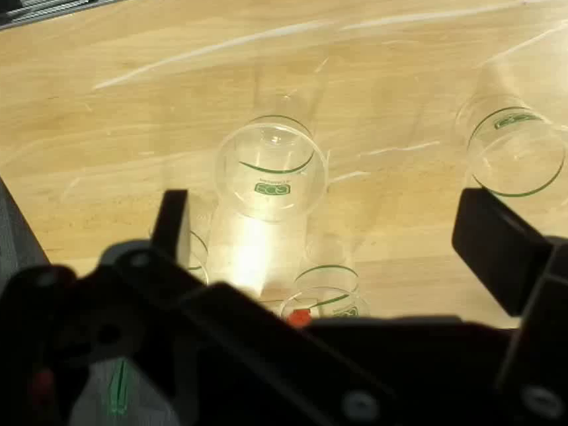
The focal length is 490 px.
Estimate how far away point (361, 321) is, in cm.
9.6
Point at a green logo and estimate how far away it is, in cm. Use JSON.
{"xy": [274, 190], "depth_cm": 51.8}
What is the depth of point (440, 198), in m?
0.488
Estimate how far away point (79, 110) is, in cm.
51.1
